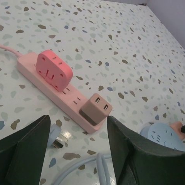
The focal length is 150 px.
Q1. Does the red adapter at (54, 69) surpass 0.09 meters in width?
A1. no

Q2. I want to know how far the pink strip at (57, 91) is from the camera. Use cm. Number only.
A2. 27.5

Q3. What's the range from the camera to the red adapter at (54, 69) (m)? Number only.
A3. 0.242

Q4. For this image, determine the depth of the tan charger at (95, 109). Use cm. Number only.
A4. 24.3

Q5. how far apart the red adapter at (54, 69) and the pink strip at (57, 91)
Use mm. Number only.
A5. 48

